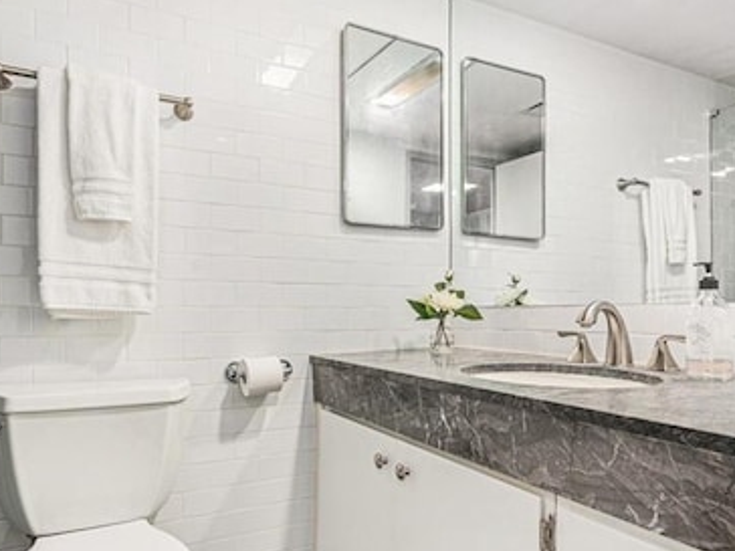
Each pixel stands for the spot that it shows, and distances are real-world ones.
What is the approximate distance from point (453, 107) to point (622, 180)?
31.9 inches

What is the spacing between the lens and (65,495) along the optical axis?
123 centimetres

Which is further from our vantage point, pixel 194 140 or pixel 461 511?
pixel 194 140

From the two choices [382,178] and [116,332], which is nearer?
[116,332]

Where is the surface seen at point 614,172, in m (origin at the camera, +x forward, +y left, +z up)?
(1.70, -0.73, 0.30)

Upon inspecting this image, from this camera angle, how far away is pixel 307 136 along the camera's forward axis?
6.28 ft

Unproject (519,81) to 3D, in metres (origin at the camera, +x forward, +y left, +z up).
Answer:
(2.06, -0.54, 0.69)

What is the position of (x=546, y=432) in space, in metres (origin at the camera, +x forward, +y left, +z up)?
(0.92, -0.30, -0.27)

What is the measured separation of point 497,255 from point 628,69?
0.71 m

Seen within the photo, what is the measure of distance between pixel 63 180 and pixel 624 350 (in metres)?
1.56

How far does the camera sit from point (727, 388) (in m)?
1.10

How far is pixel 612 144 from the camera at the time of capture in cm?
172

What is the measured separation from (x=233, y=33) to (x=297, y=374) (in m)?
1.15

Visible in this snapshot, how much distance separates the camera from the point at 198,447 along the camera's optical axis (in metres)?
1.64

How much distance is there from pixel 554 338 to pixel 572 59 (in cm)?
93

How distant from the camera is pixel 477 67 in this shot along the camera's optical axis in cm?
220

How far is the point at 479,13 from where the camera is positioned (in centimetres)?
220

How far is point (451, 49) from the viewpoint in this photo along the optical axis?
2.28 meters

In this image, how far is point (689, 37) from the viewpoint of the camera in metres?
1.51

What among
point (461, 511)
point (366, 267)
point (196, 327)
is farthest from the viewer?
point (366, 267)

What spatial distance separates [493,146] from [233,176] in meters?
1.01

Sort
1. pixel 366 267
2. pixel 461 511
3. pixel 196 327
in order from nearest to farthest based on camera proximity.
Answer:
pixel 461 511
pixel 196 327
pixel 366 267

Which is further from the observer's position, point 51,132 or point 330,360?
point 330,360
